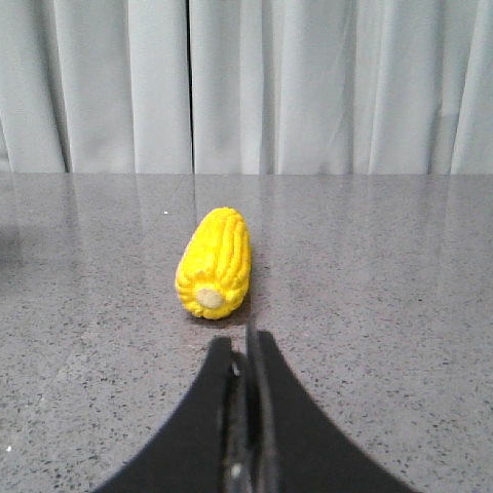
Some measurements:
Question: Relative to the hand, does the corn fall on the left or right?
Answer: Hmm, left.

Question: Along the approach axis only, how far from the fingertips to the corn? Answer in inches. Roughly is fine.
Answer: I'd say 8 inches.

